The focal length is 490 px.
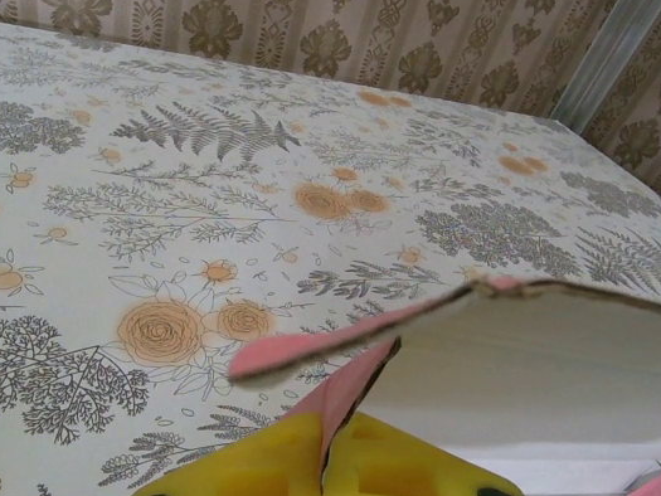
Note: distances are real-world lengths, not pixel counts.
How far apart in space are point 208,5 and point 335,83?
0.167 meters

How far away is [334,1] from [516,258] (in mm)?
384

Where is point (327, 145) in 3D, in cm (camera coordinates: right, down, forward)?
(-0.3, -9.4, 45.2)

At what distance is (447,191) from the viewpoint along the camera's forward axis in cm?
44.7

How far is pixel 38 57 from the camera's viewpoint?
0.423 metres

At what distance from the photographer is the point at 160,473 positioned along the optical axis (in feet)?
0.593

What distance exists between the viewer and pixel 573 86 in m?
0.768

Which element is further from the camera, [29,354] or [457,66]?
[457,66]

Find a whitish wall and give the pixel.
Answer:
(535, 356)

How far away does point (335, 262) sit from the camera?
0.317 m

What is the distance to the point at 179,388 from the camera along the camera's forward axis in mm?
212

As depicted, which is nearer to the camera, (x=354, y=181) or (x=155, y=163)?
(x=155, y=163)

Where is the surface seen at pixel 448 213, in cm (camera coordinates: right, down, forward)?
(9.9, -2.9, 41.7)

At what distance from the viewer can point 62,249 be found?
0.837 feet

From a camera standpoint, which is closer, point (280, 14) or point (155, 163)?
point (155, 163)

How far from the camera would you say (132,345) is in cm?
22.2

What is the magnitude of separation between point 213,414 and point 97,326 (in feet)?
0.230

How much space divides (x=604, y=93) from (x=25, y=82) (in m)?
0.758
